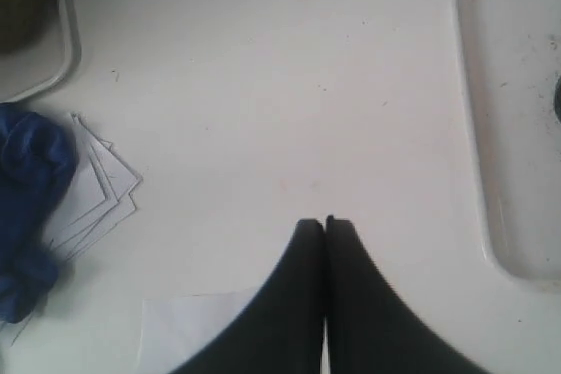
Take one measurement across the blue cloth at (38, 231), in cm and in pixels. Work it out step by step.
Actual size ≈ 16.6 cm
Edge pixels: (38, 115), (38, 299)
Size in pixels = 299 - 115 = 184 px
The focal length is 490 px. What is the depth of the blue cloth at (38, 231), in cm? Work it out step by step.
Depth = focal length × actual size / size in pixels = 490 × 16.6 / 184 = 44.2 cm
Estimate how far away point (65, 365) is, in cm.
38.2
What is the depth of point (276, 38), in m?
0.46
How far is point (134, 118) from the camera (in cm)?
46.1
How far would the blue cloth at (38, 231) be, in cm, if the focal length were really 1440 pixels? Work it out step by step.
Depth = focal length × actual size / size in pixels = 1440 × 16.6 / 184 = 129.9 cm
